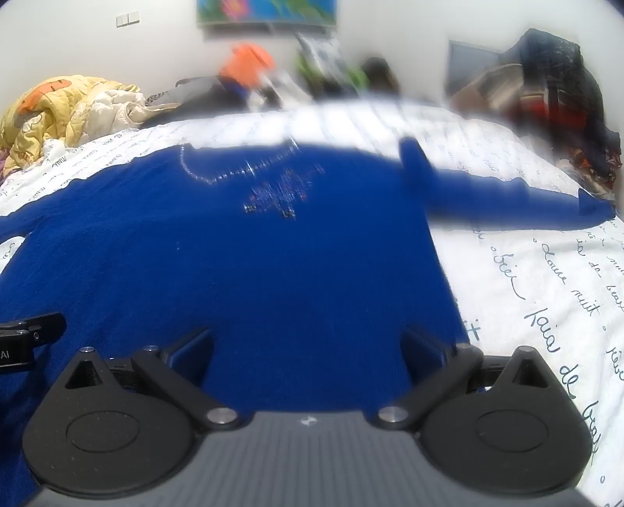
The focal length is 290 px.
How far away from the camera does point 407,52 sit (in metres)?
2.091

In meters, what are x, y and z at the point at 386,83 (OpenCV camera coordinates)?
(0.715, -1.720, 2.347)

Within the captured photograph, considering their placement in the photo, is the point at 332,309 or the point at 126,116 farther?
the point at 126,116

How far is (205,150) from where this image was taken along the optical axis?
1.306 ft

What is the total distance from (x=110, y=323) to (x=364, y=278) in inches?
6.44

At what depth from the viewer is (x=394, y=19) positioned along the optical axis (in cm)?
196.8

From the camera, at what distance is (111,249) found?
0.201 meters

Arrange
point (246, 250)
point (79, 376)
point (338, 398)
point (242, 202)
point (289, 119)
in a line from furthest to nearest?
point (289, 119), point (242, 202), point (246, 250), point (338, 398), point (79, 376)

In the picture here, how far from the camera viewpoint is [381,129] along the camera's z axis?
50.6cm

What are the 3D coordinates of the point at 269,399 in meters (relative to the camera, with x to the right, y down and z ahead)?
(-0.019, 0.062, 0.121)

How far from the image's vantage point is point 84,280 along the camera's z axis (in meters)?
0.174

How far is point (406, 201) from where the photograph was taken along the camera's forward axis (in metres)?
0.257

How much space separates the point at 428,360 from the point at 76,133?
98.0 centimetres

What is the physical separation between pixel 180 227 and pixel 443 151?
411 millimetres

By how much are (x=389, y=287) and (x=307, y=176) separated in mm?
181

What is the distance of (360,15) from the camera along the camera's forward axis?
2.031 meters

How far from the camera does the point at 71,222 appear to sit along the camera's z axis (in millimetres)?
246

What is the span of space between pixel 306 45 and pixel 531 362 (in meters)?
2.635

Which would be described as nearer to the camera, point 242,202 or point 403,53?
point 242,202

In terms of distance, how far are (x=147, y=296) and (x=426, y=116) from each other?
2.370ft

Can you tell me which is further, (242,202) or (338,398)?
(242,202)

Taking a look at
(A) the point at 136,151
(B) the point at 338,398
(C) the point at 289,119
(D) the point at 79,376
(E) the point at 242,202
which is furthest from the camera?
(C) the point at 289,119

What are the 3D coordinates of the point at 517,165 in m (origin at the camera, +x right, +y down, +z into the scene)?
(0.379, -0.180, 0.419)
